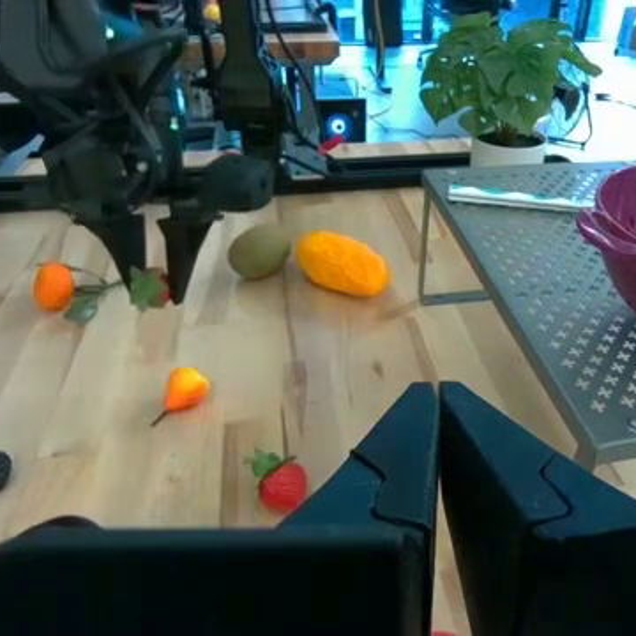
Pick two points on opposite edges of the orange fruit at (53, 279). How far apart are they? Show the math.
Physical size ≈ 4.5 cm
Edge pixels: (53, 262), (53, 310)
Size in pixels = 310 − 262 = 48 px
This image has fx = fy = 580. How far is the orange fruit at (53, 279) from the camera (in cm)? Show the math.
Depth = focal length × physical size ÷ size in pixels = 580 × 4.5 ÷ 48 = 54.4 cm
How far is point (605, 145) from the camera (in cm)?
325.2
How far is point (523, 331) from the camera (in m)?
0.32
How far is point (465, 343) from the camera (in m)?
0.53
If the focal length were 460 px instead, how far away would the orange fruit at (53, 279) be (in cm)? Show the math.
Depth = focal length × physical size ÷ size in pixels = 460 × 4.5 ÷ 48 = 43.1 cm
